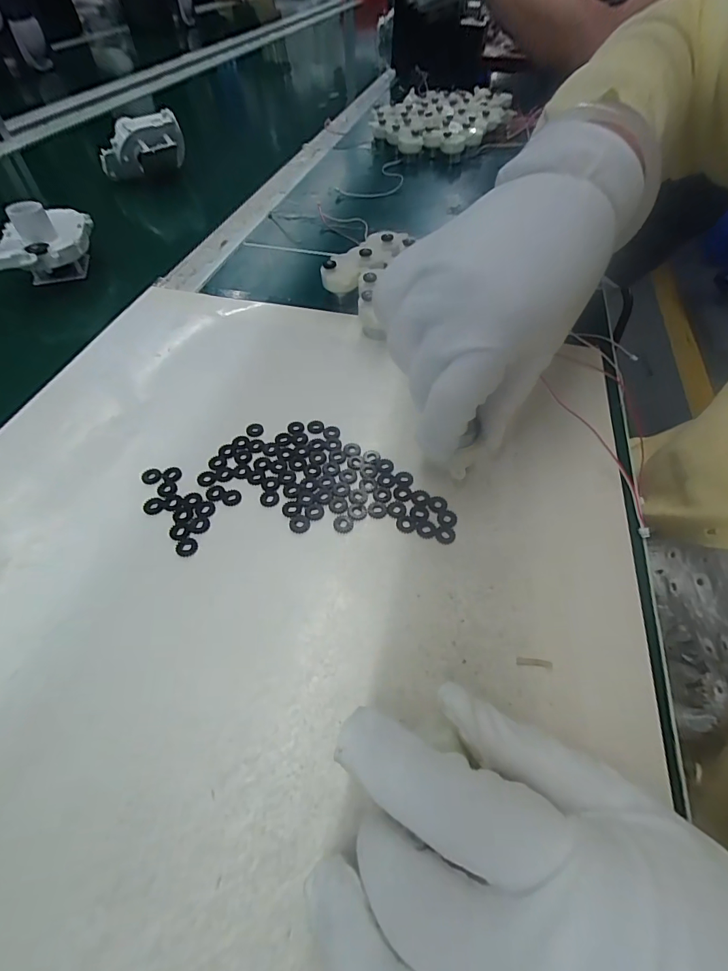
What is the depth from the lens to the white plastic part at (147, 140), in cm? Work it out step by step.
Opposite edges: (99, 155), (184, 138)
Actual span across the line of sight: about 10.5 cm
Apparent span = sqrt((184 - 99)^2 + (155 - 138)^2) = 87 px
Focal length: about 410 px
Distance from the camera = focal length * actual span / apparent span = 410 * 10.5 / 87 = 49.5 cm
